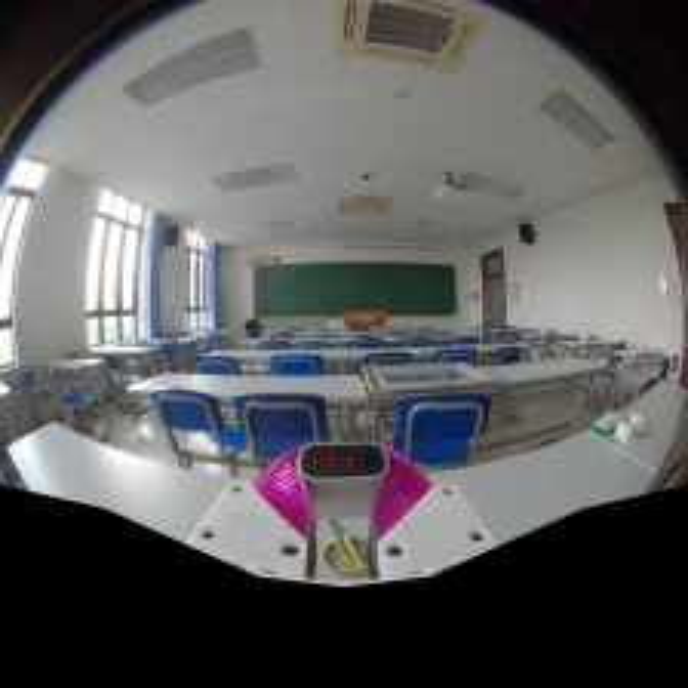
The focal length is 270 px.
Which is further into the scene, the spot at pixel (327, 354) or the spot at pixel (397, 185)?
The spot at pixel (397, 185).

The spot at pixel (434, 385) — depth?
114 cm.

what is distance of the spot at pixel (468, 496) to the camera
40 cm.

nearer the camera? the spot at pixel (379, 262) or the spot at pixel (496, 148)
The spot at pixel (496, 148).

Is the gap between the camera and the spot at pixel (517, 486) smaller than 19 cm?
No.

